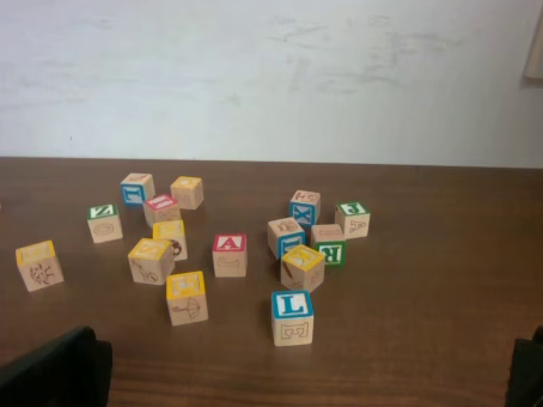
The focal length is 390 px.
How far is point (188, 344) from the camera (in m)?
0.307
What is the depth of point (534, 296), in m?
0.361
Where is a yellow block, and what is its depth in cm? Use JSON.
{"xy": [185, 285], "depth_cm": 32.2}
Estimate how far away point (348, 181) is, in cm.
57.7
